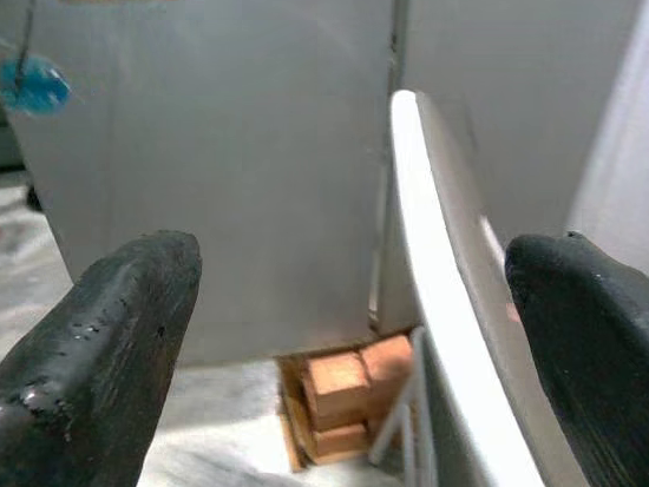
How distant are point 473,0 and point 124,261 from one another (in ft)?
1.90

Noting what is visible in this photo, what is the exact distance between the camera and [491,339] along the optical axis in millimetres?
174

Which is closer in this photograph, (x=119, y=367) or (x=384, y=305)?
(x=119, y=367)

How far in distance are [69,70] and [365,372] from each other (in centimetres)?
62.7

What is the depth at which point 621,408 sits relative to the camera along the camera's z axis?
0.07m

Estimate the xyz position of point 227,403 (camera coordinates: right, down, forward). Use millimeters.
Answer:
(-202, 331, 991)

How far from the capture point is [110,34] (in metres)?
0.49

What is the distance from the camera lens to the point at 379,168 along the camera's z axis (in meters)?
0.63

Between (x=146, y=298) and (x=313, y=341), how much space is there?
0.79 metres

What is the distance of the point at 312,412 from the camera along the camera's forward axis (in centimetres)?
86.0

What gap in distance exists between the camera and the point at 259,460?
897mm

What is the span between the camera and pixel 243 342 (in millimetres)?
817

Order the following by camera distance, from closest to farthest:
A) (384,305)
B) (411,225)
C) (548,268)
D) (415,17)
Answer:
1. (548,268)
2. (411,225)
3. (415,17)
4. (384,305)

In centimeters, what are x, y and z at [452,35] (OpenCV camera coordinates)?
(15.1, -24.6, 55.3)

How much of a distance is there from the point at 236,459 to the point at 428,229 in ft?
2.71

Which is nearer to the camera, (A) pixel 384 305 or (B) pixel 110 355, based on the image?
(B) pixel 110 355

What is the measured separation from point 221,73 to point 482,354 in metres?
0.47

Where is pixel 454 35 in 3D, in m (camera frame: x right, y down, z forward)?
(0.154, -0.246, 0.554)

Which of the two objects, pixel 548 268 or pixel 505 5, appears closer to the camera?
pixel 548 268

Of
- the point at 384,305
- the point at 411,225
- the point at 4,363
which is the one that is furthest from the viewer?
the point at 384,305

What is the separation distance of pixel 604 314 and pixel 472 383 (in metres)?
0.10

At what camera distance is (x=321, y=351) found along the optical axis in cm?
86.1

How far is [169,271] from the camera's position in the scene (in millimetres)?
83
